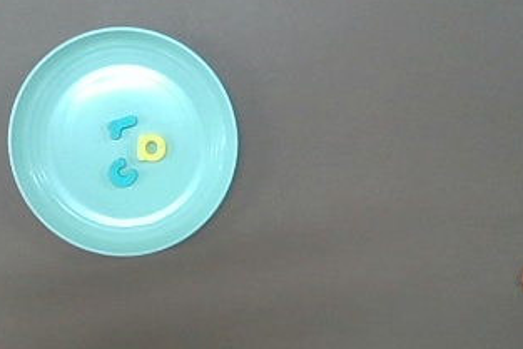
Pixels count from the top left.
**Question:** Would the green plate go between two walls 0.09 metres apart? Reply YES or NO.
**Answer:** NO

